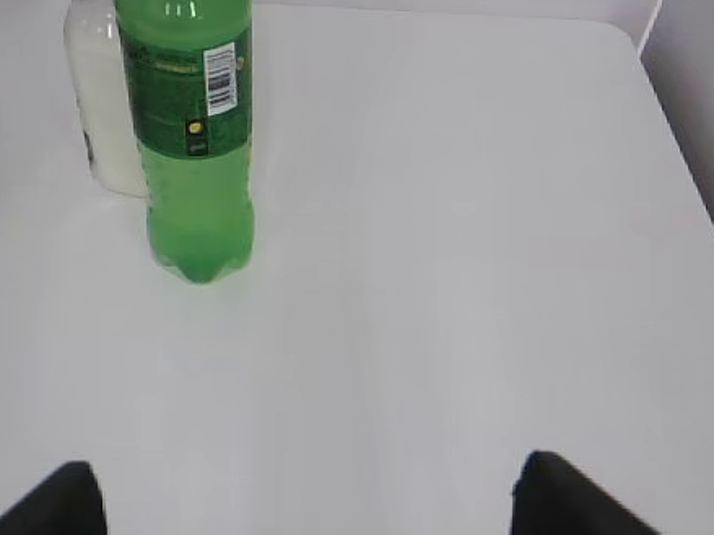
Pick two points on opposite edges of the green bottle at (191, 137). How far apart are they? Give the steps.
Physical span ≈ 5.2 cm
Edges: (138, 138), (249, 137)
Span in pixels = √((249 − 138)² + (138 − 137)²) = 111 px
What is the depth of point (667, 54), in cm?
62.1
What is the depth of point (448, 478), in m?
0.386
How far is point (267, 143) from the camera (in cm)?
52.2
